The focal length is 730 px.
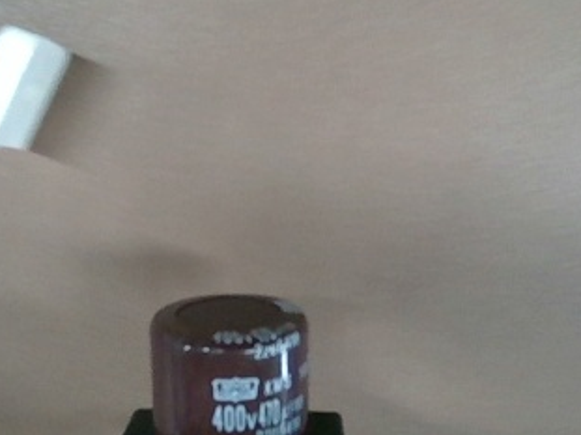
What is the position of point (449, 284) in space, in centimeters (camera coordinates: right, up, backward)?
(4.0, -1.7, -18.2)

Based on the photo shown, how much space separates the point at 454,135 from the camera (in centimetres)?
17.6

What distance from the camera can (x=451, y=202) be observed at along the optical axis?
179 millimetres

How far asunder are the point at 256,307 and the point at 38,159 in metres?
0.07

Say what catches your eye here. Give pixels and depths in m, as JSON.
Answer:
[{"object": "electrolytic capacitor", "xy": [226, 430], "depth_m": 0.127}]

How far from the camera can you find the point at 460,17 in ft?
0.56

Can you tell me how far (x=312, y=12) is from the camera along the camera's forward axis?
0.17 meters

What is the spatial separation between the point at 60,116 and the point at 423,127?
0.09 metres

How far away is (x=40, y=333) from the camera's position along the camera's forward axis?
0.18 m

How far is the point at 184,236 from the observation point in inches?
6.92

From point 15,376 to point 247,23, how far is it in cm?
10.3

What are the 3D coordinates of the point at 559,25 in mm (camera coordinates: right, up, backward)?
(64, 46, -173)

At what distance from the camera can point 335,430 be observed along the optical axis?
0.494 ft

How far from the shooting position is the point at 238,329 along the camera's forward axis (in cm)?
13.2
